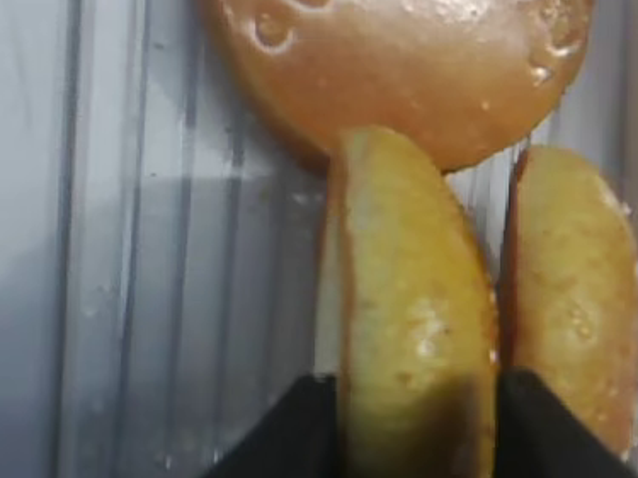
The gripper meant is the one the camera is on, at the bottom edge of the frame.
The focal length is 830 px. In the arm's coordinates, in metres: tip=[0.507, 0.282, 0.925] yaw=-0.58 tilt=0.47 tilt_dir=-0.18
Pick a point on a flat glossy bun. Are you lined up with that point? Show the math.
Flat glossy bun: at (392, 24)
Going straight down, the gripper lands at: (418, 464)
Error right in the picture ≈ 0.025 m, after correcting for the viewing angle (in raw pixels, the point is left of the landing spot)
Error up in the picture ≈ 0.068 m
Picture right, in the arm's axes = (cos(yaw), sin(yaw)) = (cos(-0.58), sin(-0.58)) = (0.836, -0.548)
Picture up, in the arm's axes = (-sin(yaw), cos(yaw)) = (0.548, 0.836)
Move = error right × picture right + error up × picture up = 0.025 × (0.836, -0.548) + 0.068 × (0.548, 0.836) = (0.058, 0.043) m
Target = tip + move = (0.507, 0.282) + (0.058, 0.043) = (0.565, 0.325) m
Distance to move = √(0.058² + 0.043²) = 0.072 m
Lined up (within 0.02 m)? 0.072 ≥ 0.02, so no
